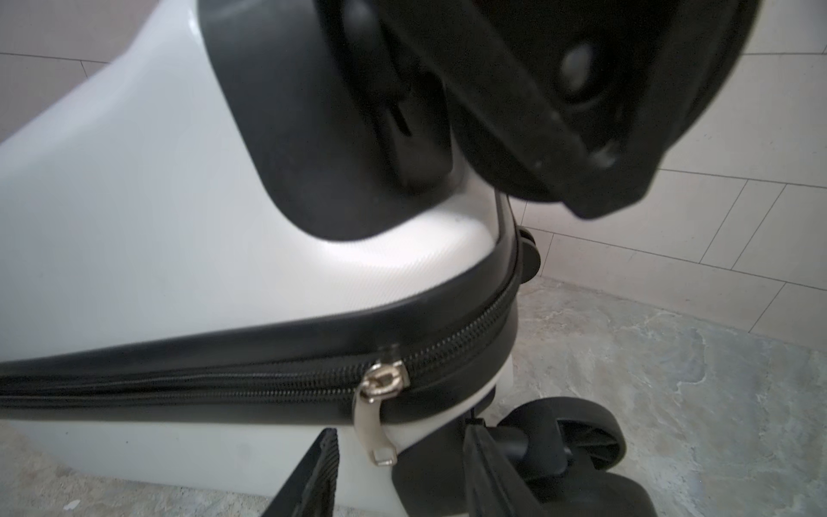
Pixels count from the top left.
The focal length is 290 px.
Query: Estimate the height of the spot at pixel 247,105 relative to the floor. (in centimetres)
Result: around 26.4 cm
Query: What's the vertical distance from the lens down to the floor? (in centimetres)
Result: around 26.6 cm
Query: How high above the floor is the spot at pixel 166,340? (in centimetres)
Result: around 18.6 cm
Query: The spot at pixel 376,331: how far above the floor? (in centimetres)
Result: around 20.5 cm
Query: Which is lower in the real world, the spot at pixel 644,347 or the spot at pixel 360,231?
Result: the spot at pixel 644,347
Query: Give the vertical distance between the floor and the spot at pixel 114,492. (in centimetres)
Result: around 0.0 cm
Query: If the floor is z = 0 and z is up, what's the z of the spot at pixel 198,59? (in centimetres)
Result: around 27.3 cm
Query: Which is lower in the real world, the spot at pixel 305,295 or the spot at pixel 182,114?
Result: the spot at pixel 305,295
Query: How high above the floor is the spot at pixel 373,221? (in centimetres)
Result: around 23.6 cm
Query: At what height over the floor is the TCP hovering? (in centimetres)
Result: around 17.5 cm
